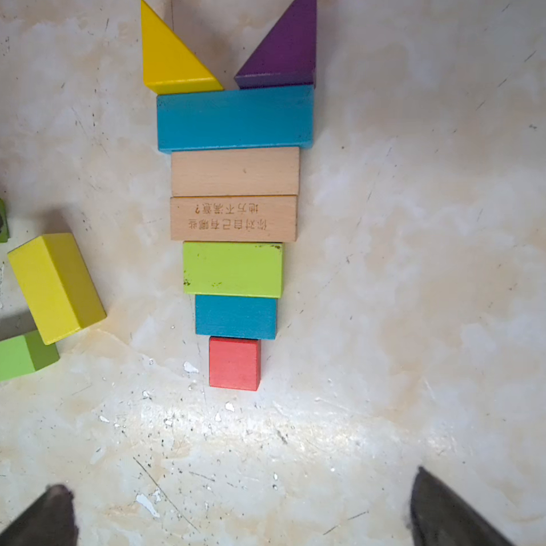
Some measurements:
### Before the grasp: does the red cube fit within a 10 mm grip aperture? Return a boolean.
false

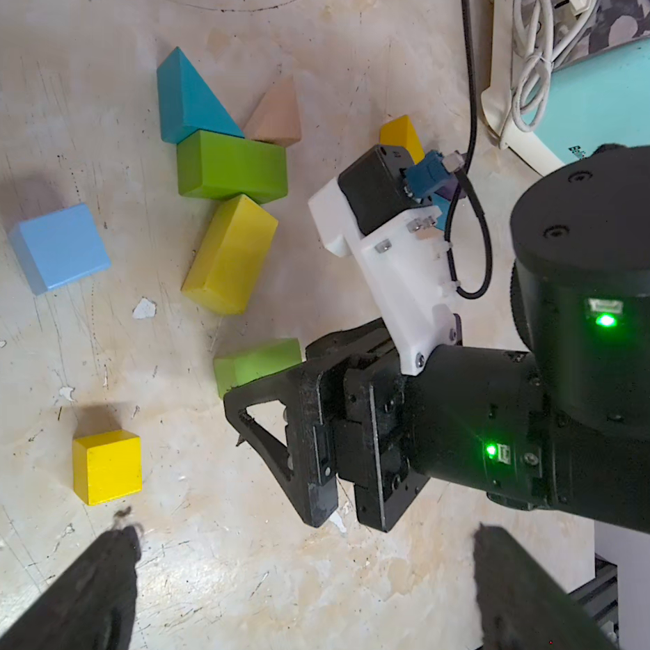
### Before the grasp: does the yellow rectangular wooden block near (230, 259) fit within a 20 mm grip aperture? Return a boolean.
false

